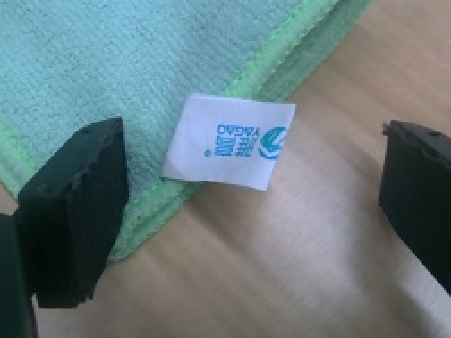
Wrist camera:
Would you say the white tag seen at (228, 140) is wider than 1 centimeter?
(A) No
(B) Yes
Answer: B
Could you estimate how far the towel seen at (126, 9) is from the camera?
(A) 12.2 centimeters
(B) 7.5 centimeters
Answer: A
